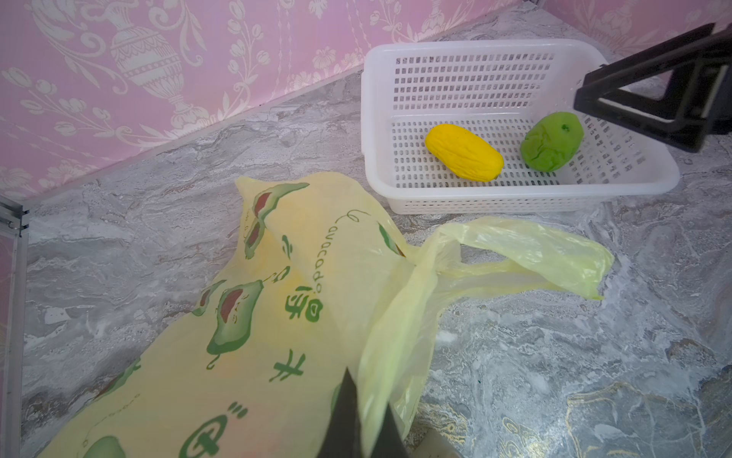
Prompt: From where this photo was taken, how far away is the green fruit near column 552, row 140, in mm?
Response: Approximately 354 mm

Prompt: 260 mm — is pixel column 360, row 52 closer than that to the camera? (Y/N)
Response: N

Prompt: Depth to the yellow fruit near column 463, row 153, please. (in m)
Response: Approximately 0.377 m

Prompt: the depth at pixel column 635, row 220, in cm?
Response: Approximately 37.4 cm

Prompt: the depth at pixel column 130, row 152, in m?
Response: Approximately 0.463 m

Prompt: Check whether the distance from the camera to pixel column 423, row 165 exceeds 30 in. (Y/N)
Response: N

